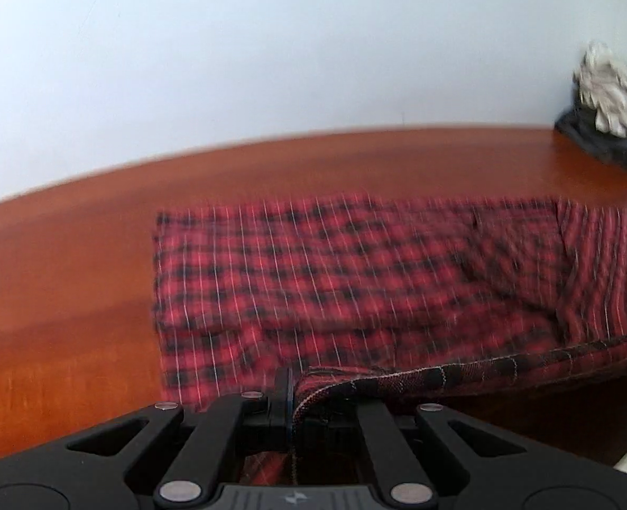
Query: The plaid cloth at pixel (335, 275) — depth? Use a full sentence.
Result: The plaid cloth at pixel (335, 275) sits 41.8 cm from the camera.
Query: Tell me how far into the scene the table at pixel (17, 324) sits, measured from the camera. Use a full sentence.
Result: The table at pixel (17, 324) is at a depth of 34.2 cm.
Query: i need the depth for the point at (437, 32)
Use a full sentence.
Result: The camera is separated from the point at (437, 32) by 68.1 cm.
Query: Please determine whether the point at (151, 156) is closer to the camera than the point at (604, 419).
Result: no
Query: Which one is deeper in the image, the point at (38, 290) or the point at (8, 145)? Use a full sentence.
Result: As for the point at (8, 145) and the point at (38, 290), the farther away is the point at (8, 145).
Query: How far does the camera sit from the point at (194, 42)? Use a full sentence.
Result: The range from the camera to the point at (194, 42) is 54.4 cm.
